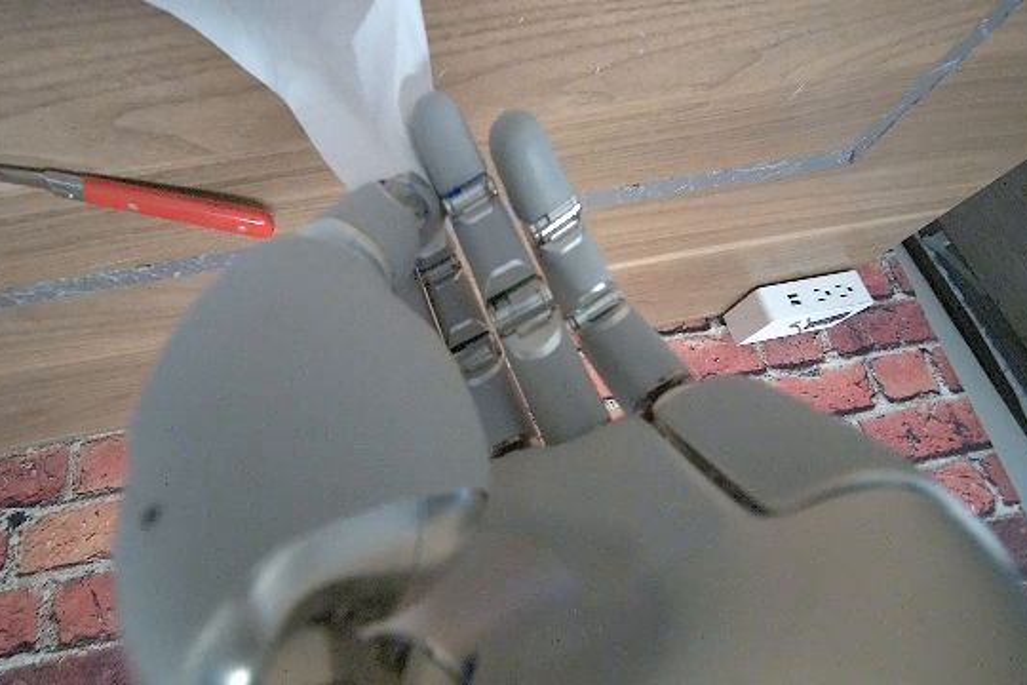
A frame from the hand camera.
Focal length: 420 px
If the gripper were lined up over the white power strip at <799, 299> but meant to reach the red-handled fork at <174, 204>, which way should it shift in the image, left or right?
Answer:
left
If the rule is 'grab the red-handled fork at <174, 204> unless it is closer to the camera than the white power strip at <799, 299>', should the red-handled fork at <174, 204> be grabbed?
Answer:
no
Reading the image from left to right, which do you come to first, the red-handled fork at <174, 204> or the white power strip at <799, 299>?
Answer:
the red-handled fork
